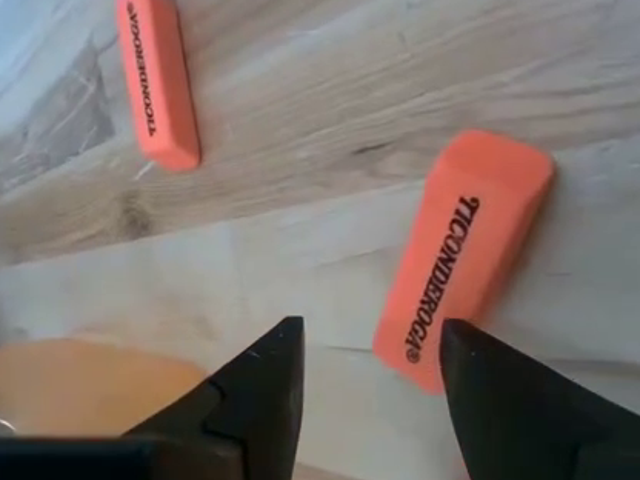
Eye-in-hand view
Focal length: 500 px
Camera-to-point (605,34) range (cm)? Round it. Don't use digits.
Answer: Nine centimetres.
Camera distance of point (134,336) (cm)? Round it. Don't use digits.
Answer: Twenty-four centimetres.
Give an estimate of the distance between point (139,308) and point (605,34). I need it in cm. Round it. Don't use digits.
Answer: Twenty centimetres.
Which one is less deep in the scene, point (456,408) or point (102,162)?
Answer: Point (456,408).
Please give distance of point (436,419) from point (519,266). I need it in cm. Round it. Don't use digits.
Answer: Five centimetres.
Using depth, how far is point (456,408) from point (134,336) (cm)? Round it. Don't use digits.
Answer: Eighteen centimetres.
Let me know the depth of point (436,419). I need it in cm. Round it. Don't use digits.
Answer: Thirteen centimetres.
